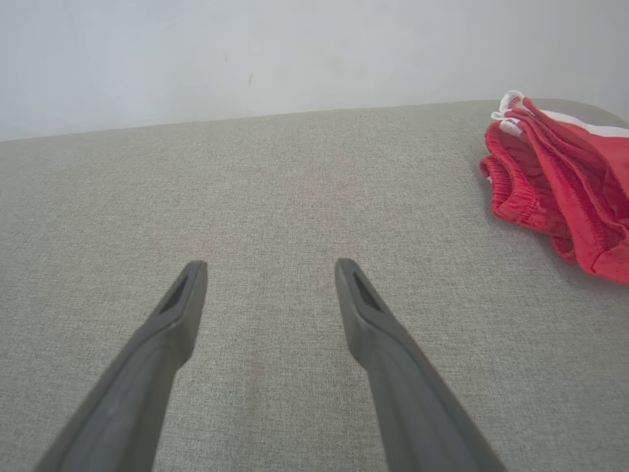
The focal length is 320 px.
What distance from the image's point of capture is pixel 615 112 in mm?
581

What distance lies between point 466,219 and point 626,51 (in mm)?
530

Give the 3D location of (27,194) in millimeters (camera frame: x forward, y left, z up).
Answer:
(304, 299, 45)

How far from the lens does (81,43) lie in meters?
0.507

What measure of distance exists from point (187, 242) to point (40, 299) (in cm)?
11.4

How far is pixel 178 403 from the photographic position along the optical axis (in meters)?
0.165

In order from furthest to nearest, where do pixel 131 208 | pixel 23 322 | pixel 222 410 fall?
1. pixel 131 208
2. pixel 23 322
3. pixel 222 410

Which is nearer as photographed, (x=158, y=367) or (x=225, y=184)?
(x=158, y=367)

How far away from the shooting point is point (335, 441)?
154mm

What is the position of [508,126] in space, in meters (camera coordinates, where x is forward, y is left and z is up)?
(0.259, -0.146, 0.082)

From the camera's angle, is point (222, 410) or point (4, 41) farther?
point (4, 41)

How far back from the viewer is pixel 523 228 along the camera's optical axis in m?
0.243

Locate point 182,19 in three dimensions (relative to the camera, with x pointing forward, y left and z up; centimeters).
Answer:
(49.5, 20.5, 33.6)

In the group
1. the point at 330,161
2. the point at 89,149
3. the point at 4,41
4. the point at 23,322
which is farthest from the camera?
the point at 4,41

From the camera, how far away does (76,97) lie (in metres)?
0.562

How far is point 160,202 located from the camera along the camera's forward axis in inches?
11.03

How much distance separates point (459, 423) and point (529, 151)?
0.251m

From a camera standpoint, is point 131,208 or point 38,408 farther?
point 131,208

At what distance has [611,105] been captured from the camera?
575mm

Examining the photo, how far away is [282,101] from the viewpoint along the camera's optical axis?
577mm

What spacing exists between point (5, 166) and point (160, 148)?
0.679 ft

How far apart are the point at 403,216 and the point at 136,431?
0.230 m

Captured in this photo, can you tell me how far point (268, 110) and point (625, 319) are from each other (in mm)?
548
